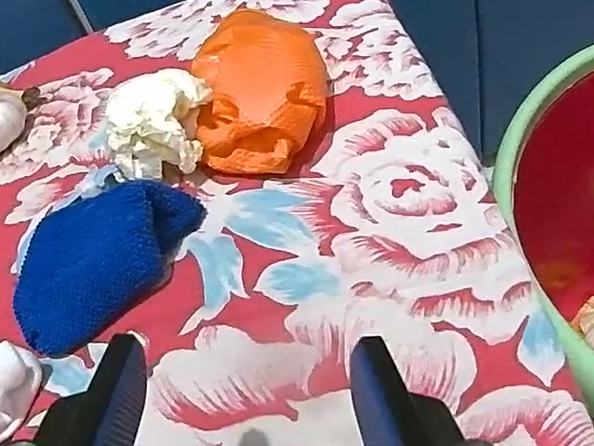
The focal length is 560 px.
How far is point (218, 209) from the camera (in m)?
0.256
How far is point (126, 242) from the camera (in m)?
0.223
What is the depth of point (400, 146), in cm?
24.8
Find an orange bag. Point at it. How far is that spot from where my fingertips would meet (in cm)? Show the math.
Where the fingertips would meet: pixel (256, 360), depth: about 12.9 cm
Orange bag: pixel (263, 67), depth: about 26.0 cm
Forward = object depth - fingertip depth = 26.0 - 12.9 = 13.1 cm
Right of the fingertips: about 0.5 cm
Down from the fingertips: about -10.4 cm
Distance = sqrt(forward^2 + right^2 + down^2) = sqrt(13.1^2 + 0.5^2 + (-10.4)^2) = 16.7 cm
